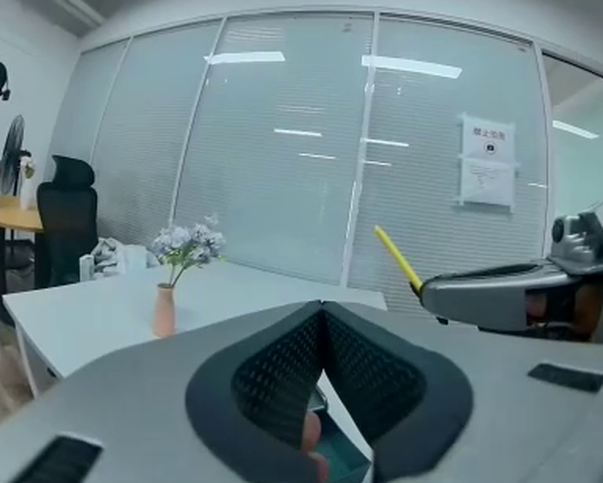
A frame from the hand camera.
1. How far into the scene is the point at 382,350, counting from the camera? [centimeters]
About 7.2 cm
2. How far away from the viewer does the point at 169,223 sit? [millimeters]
About 1502 mm
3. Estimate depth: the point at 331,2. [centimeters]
About 109.0 cm
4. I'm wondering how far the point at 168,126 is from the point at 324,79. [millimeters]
About 1157 mm
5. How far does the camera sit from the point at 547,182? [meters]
About 0.951 m
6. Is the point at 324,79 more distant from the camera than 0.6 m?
Yes
